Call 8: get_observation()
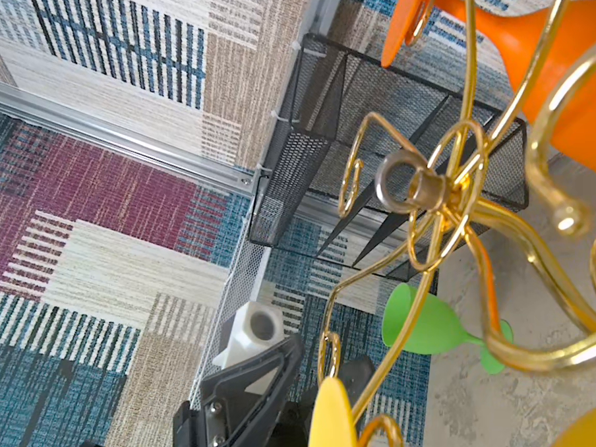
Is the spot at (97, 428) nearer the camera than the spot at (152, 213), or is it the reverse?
the spot at (97, 428)
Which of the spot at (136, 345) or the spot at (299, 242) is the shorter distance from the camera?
the spot at (136, 345)
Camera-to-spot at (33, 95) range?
around 0.840 m
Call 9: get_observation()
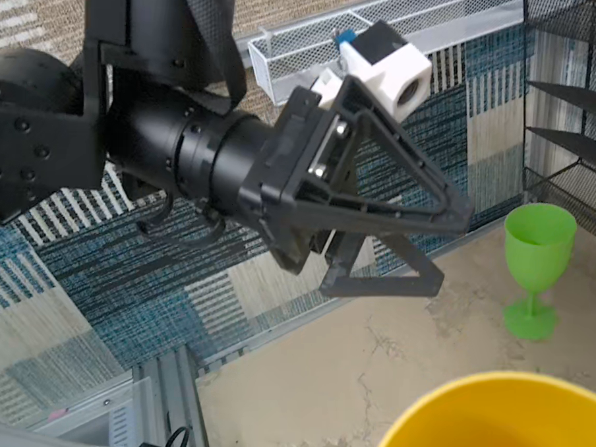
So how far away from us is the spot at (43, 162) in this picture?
around 0.233 m
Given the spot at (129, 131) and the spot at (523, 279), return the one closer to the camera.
the spot at (129, 131)
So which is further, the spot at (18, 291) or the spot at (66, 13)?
the spot at (18, 291)
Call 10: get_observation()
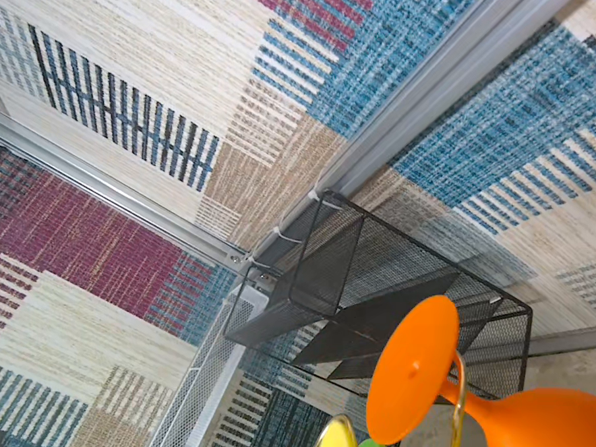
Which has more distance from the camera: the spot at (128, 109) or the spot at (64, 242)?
the spot at (64, 242)
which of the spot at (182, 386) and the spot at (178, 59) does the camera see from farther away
the spot at (182, 386)
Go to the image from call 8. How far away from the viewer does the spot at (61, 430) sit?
around 0.686 m
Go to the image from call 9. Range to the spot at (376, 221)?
around 0.185 m
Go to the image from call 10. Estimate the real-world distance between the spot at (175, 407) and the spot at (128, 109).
around 0.414 m
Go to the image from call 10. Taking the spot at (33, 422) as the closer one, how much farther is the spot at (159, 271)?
around 0.130 m
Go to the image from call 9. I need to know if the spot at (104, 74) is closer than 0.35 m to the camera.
yep
